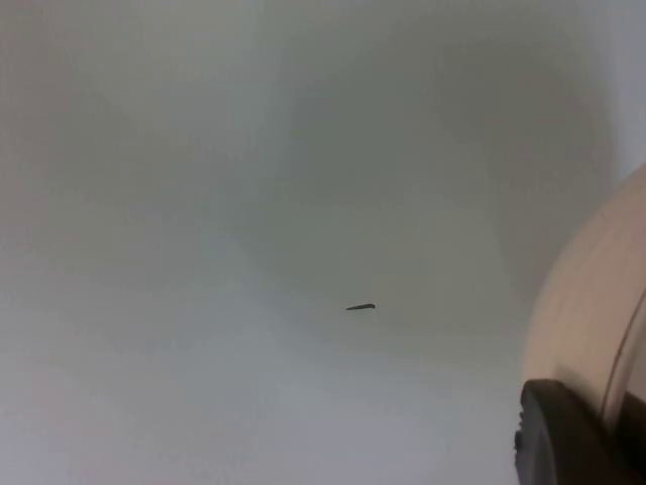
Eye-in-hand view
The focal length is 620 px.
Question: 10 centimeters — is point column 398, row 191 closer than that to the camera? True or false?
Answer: false

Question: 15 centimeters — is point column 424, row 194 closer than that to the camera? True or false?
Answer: false

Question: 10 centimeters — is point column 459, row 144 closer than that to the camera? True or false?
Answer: false

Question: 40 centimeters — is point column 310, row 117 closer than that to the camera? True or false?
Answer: true

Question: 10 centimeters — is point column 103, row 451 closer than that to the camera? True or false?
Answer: false

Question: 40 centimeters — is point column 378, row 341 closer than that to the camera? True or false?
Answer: true

